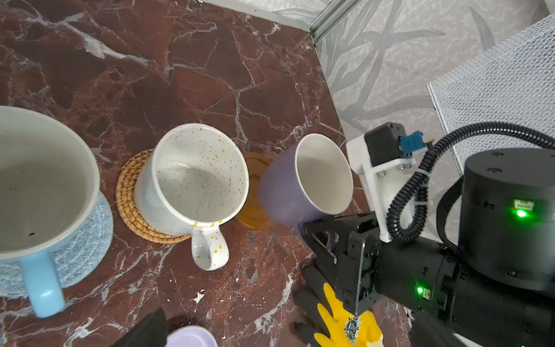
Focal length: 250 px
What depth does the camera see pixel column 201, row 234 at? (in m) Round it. 0.24
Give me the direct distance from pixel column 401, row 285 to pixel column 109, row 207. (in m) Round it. 0.28
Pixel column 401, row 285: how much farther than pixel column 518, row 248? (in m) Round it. 0.06
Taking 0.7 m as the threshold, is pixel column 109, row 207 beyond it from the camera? no
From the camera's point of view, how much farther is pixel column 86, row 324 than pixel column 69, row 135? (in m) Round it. 0.06
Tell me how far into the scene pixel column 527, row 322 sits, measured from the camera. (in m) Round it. 0.14
